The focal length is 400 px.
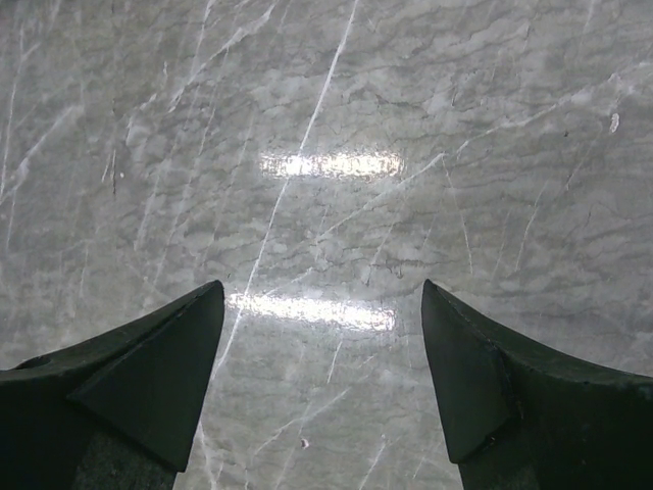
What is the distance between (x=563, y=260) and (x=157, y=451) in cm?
20.0

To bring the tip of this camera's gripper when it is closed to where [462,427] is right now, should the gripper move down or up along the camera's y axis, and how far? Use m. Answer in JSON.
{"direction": "down", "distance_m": 0.028}

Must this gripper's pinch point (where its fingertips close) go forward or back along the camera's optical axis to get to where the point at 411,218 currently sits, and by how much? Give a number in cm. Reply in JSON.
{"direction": "forward", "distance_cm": 8.5}

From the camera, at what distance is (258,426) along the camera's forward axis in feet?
0.930

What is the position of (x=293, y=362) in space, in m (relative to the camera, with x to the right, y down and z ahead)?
(-0.028, 0.081, 0.270)

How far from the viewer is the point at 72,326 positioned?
0.348 metres

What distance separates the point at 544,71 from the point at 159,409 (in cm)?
22.5

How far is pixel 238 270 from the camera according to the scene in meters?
0.281

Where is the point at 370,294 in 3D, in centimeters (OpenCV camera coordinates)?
(2.2, 3.2, 24.7)

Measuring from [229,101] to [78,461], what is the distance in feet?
0.813

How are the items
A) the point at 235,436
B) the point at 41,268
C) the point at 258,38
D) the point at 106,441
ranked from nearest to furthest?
the point at 106,441
the point at 258,38
the point at 235,436
the point at 41,268

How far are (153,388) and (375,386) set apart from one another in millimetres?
179

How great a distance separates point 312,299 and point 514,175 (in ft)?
0.462

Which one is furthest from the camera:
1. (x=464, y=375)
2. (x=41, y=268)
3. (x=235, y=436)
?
(x=41, y=268)

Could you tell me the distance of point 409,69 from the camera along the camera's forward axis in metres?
0.229

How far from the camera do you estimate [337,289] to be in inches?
10.01

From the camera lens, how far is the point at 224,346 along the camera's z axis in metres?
0.289

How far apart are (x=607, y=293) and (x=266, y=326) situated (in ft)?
0.661

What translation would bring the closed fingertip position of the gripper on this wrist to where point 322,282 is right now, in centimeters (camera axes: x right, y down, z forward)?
(-0.2, 0.7, 10.8)

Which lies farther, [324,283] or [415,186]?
[324,283]

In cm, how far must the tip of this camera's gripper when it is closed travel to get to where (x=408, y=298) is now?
10.3

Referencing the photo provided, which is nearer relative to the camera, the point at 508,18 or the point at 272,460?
the point at 508,18

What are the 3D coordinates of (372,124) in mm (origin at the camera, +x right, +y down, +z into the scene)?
(23, -71, 239)

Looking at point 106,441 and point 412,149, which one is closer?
point 106,441

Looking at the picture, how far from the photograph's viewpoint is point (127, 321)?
32.4cm

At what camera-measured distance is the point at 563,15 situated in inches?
7.87

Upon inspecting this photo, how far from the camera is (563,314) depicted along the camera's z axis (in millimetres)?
208
